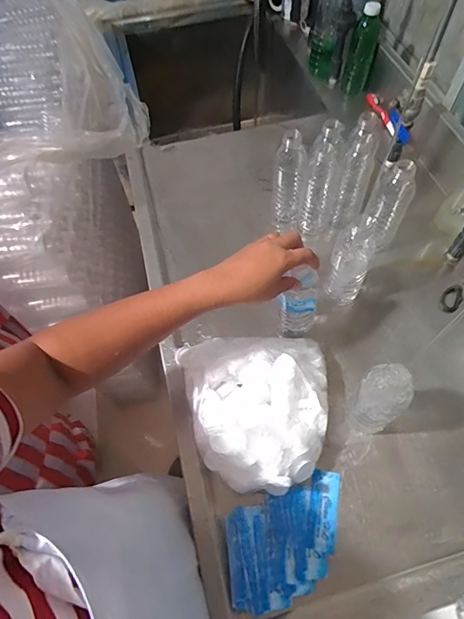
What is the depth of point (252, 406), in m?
0.494
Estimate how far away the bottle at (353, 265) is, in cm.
59.6
